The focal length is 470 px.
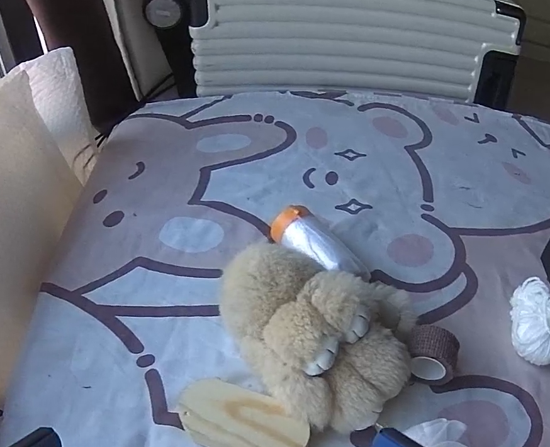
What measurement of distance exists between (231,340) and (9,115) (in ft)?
1.129

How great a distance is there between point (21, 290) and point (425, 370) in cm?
37.3

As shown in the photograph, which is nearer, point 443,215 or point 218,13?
point 443,215

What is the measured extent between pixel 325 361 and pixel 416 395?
93 millimetres

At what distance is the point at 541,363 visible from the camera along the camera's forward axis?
333 millimetres

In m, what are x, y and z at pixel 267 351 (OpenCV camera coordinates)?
(-0.005, 0.085, 0.304)

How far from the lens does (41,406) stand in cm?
32.1

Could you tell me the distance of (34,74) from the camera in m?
0.498

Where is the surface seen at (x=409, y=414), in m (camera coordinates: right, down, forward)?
(0.102, 0.134, 0.315)

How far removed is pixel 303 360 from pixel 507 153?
469mm

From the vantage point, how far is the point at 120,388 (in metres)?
0.333

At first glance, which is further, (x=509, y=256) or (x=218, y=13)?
(x=218, y=13)

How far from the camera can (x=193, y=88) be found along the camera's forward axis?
2.319ft

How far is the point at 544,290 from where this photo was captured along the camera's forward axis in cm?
34.9

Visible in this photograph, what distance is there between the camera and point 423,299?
0.394 m

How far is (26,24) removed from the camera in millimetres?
545

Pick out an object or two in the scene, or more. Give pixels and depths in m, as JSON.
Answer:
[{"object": "wooden block", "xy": [245, 424], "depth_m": 0.289}]

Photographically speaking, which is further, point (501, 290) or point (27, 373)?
point (501, 290)
